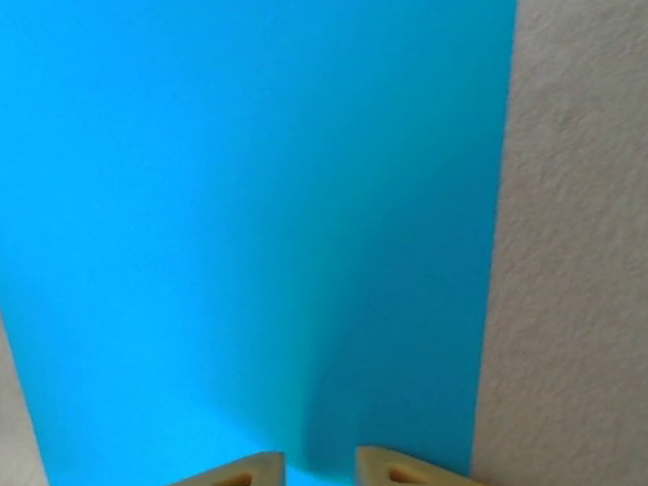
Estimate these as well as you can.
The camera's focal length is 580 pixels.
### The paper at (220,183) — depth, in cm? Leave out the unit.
8.5

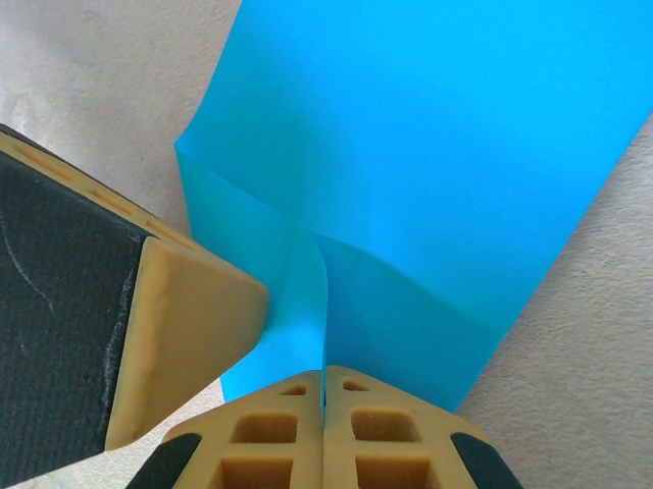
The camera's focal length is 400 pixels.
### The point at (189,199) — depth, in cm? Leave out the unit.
11.5

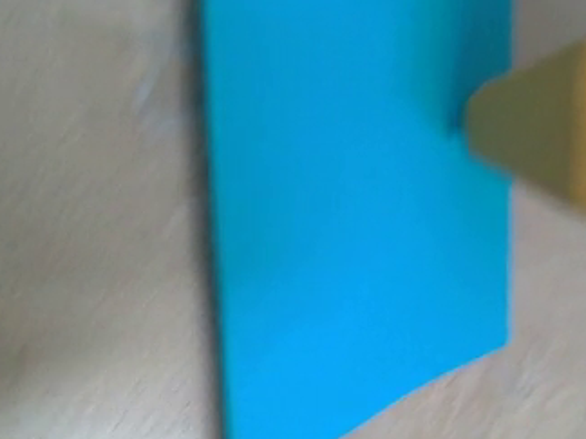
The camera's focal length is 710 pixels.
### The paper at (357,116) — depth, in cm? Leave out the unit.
14.7

